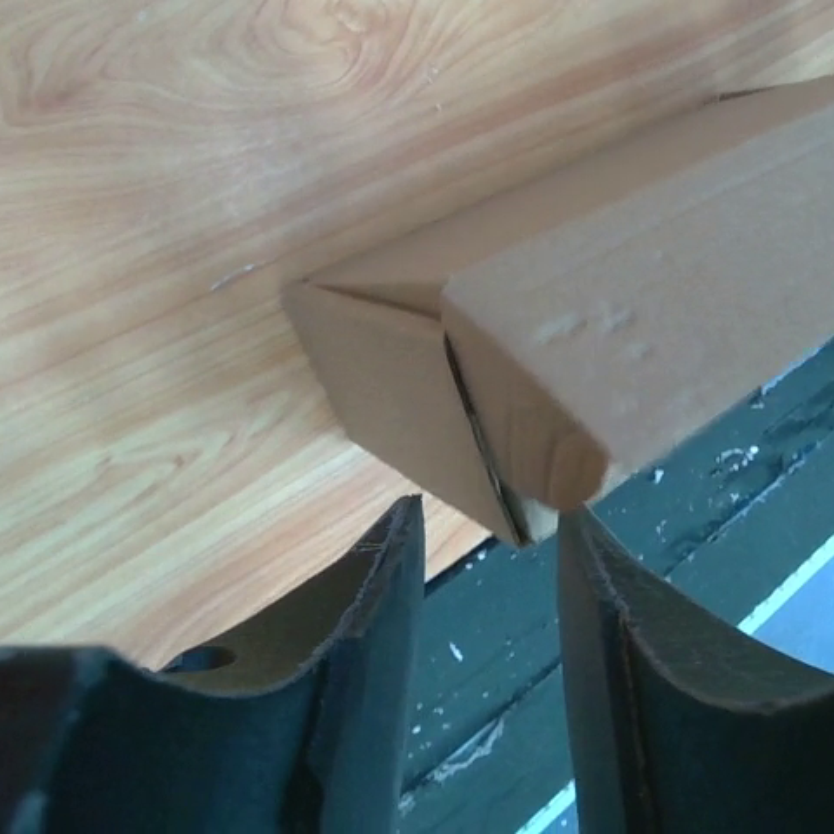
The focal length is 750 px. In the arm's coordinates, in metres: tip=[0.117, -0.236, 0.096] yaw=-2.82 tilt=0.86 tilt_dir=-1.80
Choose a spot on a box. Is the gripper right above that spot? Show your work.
Box: at (541, 337)
Spot straight below the gripper: (468, 501)
Gap right in the image ≈ 0.000 m
Gap up in the image ≈ 0.036 m
Image right, in the arm's axes = (cos(yaw), sin(yaw)) = (cos(-2.82), sin(-2.82)) = (-0.949, -0.316)
Image up, in the arm's axes = (-sin(yaw), cos(yaw)) = (0.316, -0.949)
Move = gap right × image right + gap up × image up = 0.000 × (-0.949, -0.316) + 0.036 × (0.316, -0.949) = (0.011, -0.034) m
Target = tip + move = (0.117, -0.236) + (0.011, -0.034) = (0.128, -0.270) m
Distance to move = √(0.011² + (-0.034)²) = 0.036 m
Lined up (within 0.02 m)? 0.036 ≥ 0.02, so no
